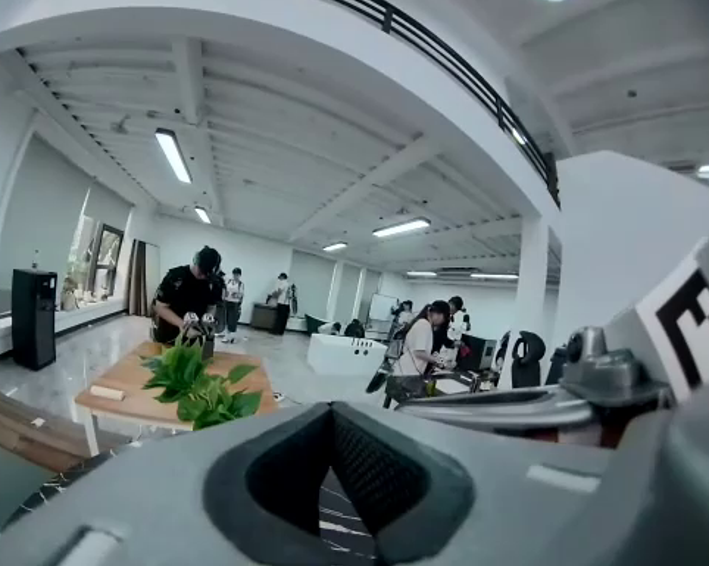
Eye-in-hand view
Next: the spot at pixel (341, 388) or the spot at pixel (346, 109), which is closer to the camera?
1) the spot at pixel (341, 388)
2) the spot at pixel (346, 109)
2
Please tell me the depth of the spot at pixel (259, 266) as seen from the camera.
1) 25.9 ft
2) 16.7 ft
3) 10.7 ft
2
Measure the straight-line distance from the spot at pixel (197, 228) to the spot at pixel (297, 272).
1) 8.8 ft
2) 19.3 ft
1
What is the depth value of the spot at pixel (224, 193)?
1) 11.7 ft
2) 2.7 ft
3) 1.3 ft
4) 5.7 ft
1
